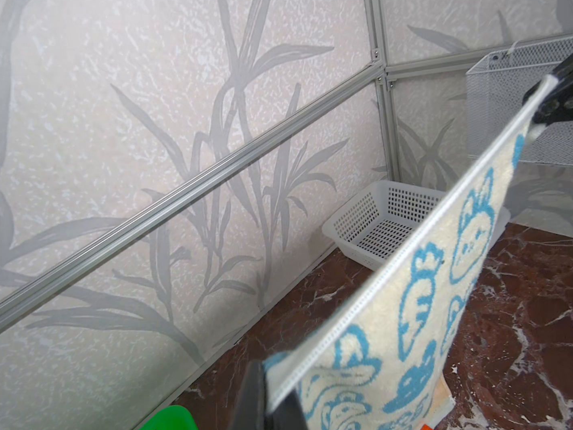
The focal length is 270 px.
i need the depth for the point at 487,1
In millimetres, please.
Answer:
Close to 579 mm.
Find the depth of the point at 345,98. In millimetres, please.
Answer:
Maybe 771 mm.
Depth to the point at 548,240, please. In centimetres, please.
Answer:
It's about 63.9 cm away.
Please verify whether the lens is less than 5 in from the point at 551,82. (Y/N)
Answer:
N
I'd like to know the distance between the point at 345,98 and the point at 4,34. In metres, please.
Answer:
Roughly 0.691 m in a straight line.
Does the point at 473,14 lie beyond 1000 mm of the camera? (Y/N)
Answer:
N
